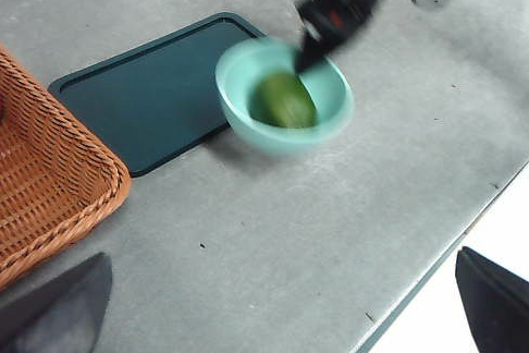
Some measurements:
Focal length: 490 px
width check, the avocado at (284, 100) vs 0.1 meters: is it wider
No.

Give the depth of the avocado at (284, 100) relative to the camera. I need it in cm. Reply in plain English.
The avocado at (284, 100) is at a depth of 48.1 centimeters.

